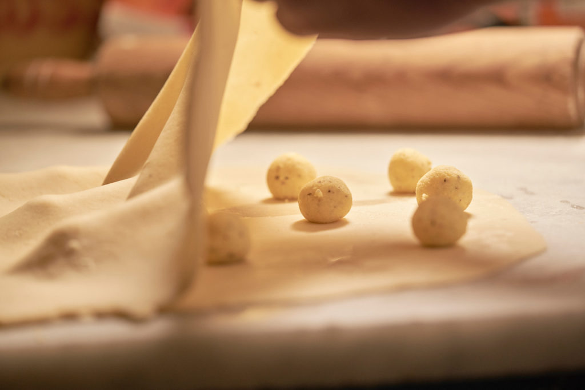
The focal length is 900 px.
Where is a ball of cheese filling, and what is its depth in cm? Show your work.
Location: (445, 185)
Opposite edges: (418, 181), (472, 189)
Span in the image = sqrt((472 - 418)**2 + (189 - 181)**2) = 55 px
Physical span ~ 2.4 cm
Depth = focal length * physical span / span in the image = 900 * 2.4 / 55 = 39.3 cm
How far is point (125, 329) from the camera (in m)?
0.301
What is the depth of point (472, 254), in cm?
34.5
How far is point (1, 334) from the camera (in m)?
0.301
